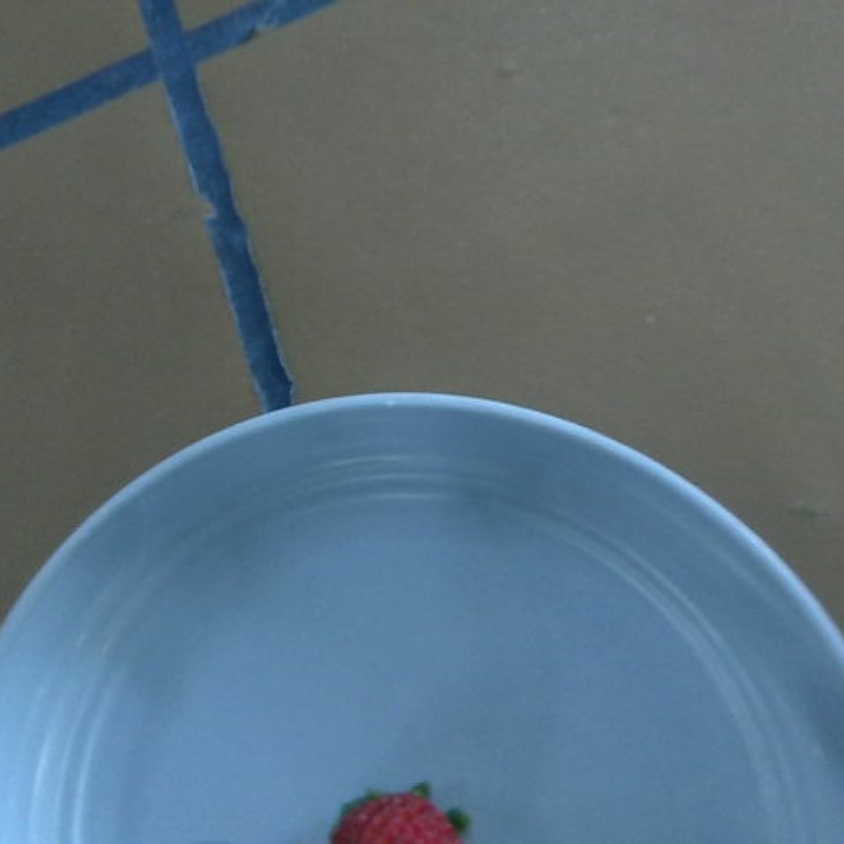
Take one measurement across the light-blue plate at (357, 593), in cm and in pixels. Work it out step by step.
Real size ≈ 17.0 cm
Opposite edges: (7, 618), (827, 618)
Apparent size = 827 - 7 = 820 px
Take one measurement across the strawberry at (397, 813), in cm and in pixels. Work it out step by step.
Real size ≈ 2.8 cm
Opposite edges: (341, 813), (463, 813)
Apparent size = 463 - 341 = 122 px
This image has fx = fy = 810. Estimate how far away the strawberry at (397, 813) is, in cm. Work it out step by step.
Distance from the camera = focal length · real size / apparent size = 810 · 2.8 / 122 = 18.6 cm
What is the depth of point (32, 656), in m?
0.182
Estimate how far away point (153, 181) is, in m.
0.215
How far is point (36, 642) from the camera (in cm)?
18.2
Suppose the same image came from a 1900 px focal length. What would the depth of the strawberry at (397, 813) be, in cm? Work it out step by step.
Distance from the camera = focal length · real size / apparent size = 1900 · 2.8 / 122 = 43.6 cm
